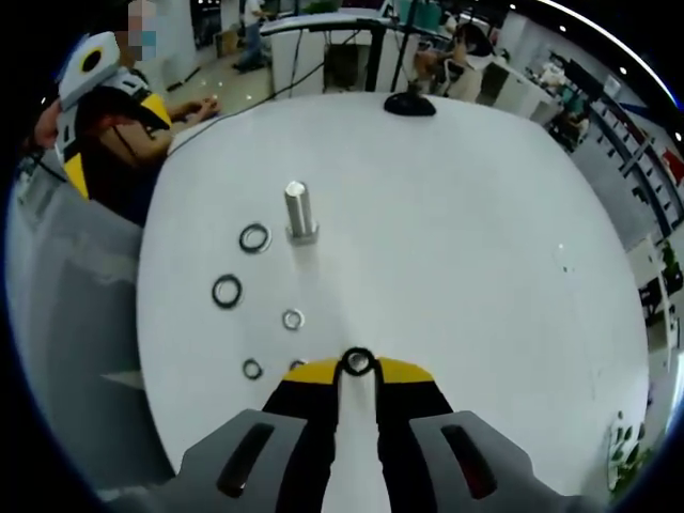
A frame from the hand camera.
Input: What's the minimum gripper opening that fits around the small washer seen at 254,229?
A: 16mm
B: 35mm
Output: B
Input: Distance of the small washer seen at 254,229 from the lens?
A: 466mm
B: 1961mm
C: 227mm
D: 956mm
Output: C
